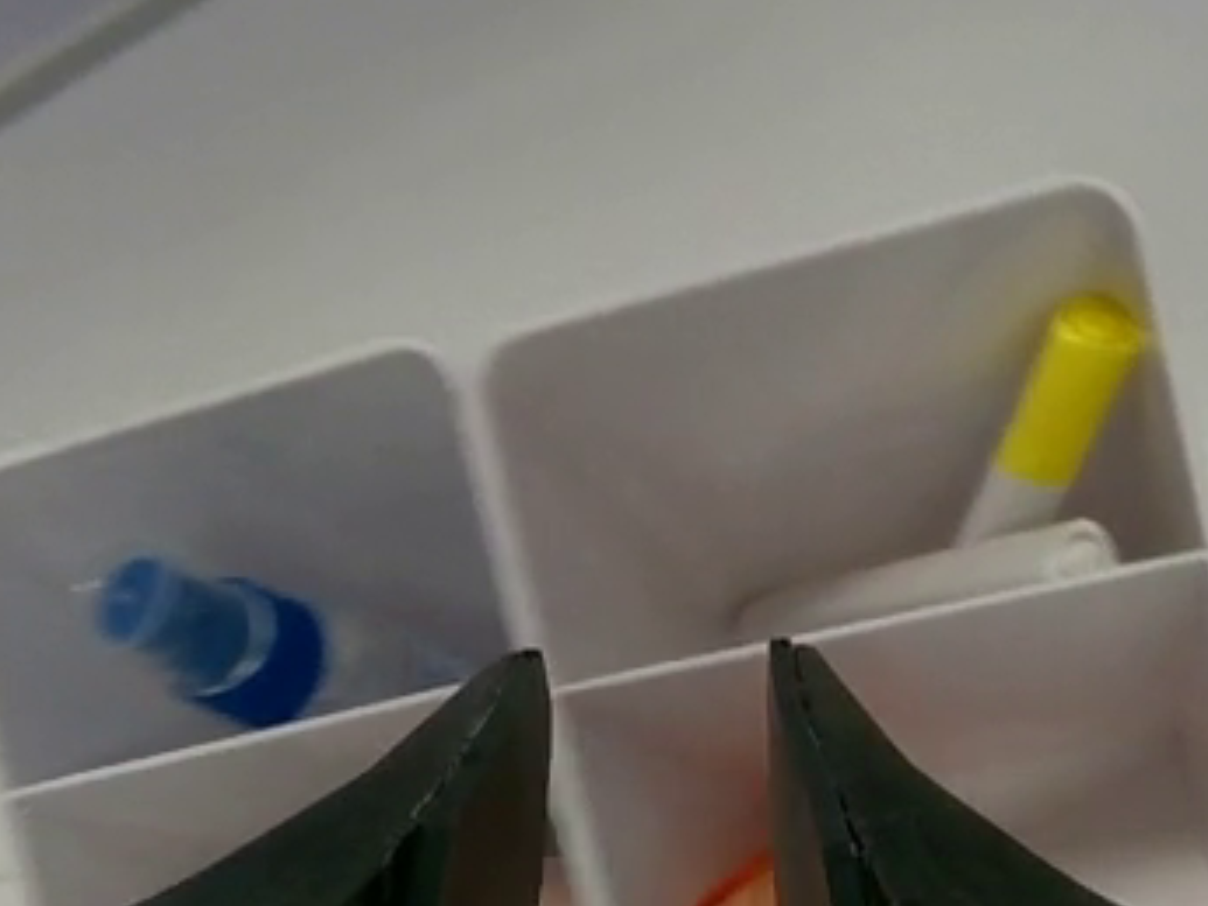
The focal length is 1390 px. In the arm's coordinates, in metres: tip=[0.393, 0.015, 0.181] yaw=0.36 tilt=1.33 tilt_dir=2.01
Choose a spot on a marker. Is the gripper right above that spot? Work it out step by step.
Marker: pixel (1090, 351)
Where the gripper would land: (917, 901)
Error right in the image ~ 0.049 m
Error up in the image ~ 0.056 m
Image right, in the arm's axes = (cos(yaw), sin(yaw)) = (cos(0.36), sin(0.36)) = (0.936, 0.352)
Image up, in the arm's axes = (-sin(yaw), cos(yaw)) = (-0.352, 0.936)
Move = error right * image right + error up * image up = 0.049 * (0.936, 0.352) + 0.056 * (-0.352, 0.936) = (0.026, 0.070) m
New position = tip + move = (0.393, 0.015) + (0.026, 0.070) = (0.419, 0.085) m
Distance to move = sqrt(0.026**2 + 0.070**2) = 0.075 m
Lined up (within 0.02 m)? 0.075 >= 0.02, so no
